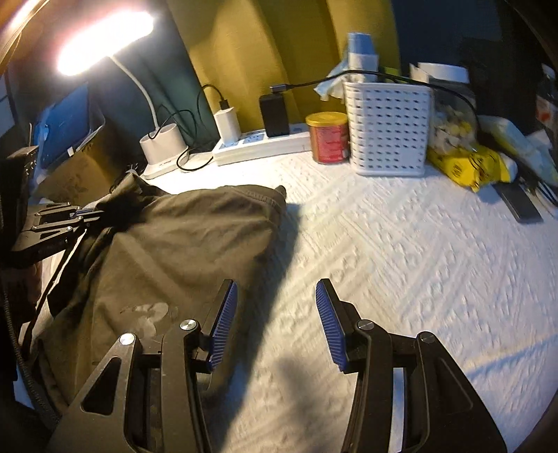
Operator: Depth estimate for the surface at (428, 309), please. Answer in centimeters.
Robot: Looks like 11.8 centimeters.
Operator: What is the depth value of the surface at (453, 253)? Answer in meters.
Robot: 0.139 meters or so.
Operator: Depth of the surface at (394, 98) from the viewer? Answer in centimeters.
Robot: 16.6 centimeters from the camera.
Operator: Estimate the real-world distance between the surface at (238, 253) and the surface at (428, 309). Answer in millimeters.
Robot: Roughly 155 millimeters.
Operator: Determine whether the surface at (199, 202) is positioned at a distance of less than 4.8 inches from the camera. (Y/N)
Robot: N
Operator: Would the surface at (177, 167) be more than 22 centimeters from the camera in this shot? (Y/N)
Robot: Y
